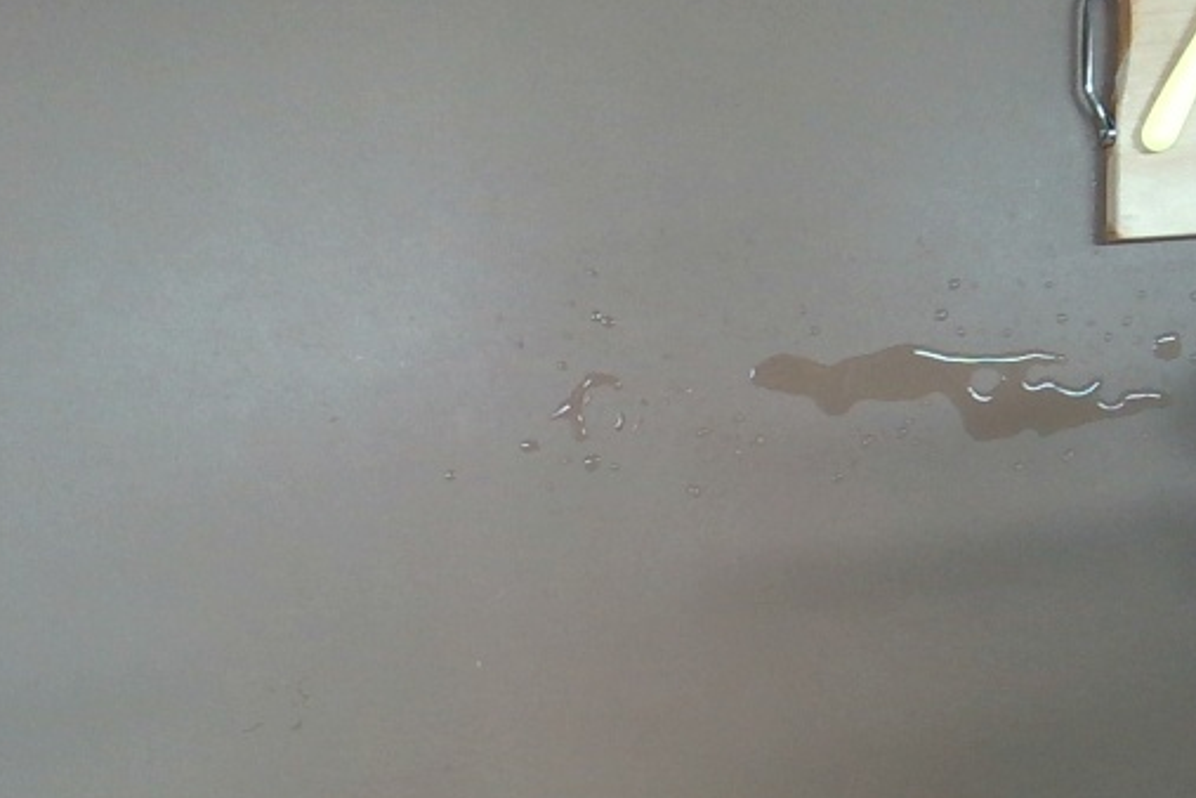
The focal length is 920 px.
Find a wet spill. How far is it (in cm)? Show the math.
Pixel: (958, 386)
Opposite edges: (751, 381), (1165, 405)
Apparent size = √((1165 - 751)² + (405 - 381)²) = 415 px
True size ≈ 27.7 cm
Depth = focal length × true size / apparent size = 920 × 27.7 / 415 = 61.4 cm
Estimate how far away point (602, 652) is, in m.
0.641
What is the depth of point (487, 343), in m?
0.601
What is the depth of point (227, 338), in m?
0.602
